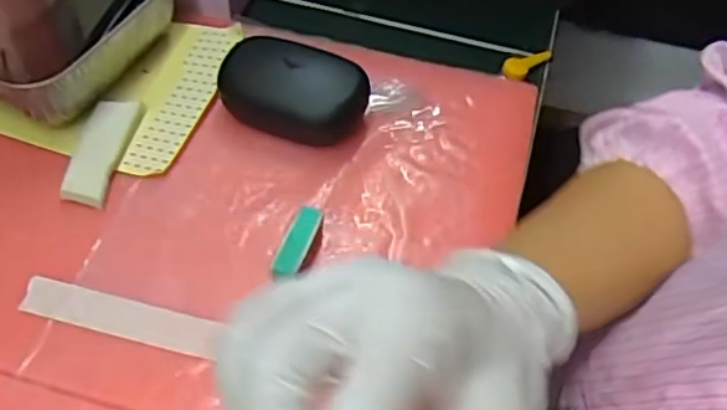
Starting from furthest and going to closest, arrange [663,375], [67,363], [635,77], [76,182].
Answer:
[635,77] → [76,182] → [67,363] → [663,375]

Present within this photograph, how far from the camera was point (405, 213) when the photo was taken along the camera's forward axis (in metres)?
0.380

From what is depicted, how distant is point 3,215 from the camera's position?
1.196ft

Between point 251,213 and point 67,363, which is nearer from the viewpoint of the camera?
point 67,363

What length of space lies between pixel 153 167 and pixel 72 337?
4.03 inches

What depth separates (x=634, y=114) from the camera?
1.107 feet

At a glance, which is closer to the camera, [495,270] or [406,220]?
[495,270]

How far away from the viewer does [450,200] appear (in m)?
0.393

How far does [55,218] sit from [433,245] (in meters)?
0.198

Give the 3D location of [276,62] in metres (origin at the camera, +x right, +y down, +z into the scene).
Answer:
(-0.050, -0.081, 0.399)

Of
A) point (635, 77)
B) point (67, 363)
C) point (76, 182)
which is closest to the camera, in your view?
point (67, 363)

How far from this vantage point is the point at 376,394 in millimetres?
185

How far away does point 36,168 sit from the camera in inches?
15.08

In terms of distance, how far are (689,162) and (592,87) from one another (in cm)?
64.9

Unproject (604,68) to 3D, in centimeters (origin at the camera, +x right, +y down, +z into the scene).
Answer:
(31.4, -17.7, 91.5)

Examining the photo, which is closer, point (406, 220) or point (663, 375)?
point (663, 375)

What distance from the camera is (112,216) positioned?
368 millimetres

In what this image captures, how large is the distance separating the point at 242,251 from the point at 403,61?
0.169m

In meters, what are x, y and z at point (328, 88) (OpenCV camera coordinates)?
(-0.020, -0.064, 0.388)

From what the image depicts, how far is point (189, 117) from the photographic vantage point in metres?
0.407

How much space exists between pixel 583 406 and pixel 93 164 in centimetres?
27.3

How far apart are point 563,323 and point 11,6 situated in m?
0.296

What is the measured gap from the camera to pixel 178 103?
41.3cm
